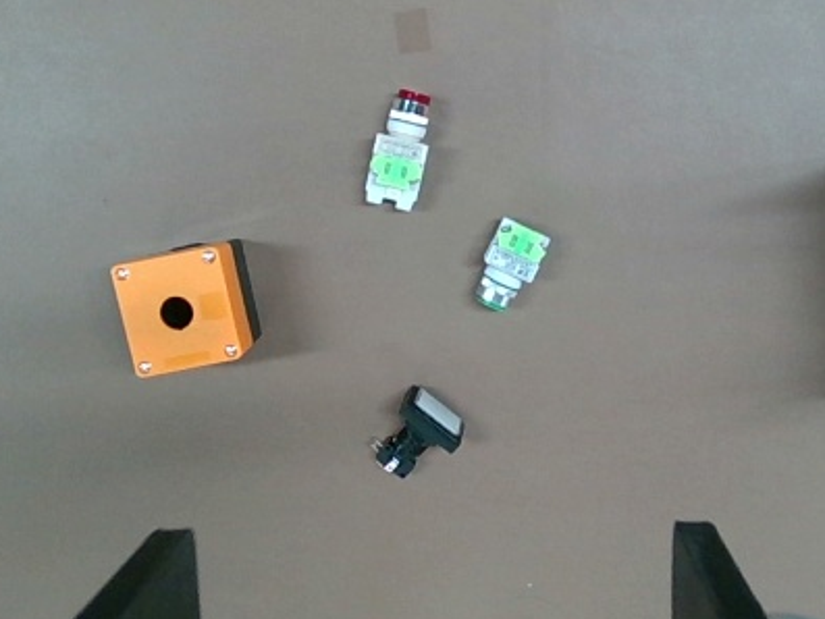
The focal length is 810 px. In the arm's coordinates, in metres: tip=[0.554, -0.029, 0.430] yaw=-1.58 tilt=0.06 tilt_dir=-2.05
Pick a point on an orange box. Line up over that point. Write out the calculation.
Orange box: at (185, 298)
Where the gripper would land: (446, 256)
Gap right in the picture ~ -0.172 m
Gap up in the picture ~ -0.014 m
Picture right, in the arm's axes = (cos(yaw), sin(yaw)) = (cos(-1.58), sin(-1.58)) = (-0.009, -1.000)
Picture up, in the arm's axes = (-sin(yaw), cos(yaw)) = (1.000, -0.009)
Move = gap right * picture right + gap up * picture up = -0.172 * (-0.009, -1.000) + (-0.014) * (1.000, -0.009) = (-0.012, 0.172) m
Goal = tip + move = (0.554, -0.029) + (-0.012, 0.172) = (0.542, 0.143) m
Distance to move = sqrt((-0.012)**2 + 0.172**2) = 0.172 m
Lined up before the move (within 0.02 m)? 0.172 >= 0.02, so no
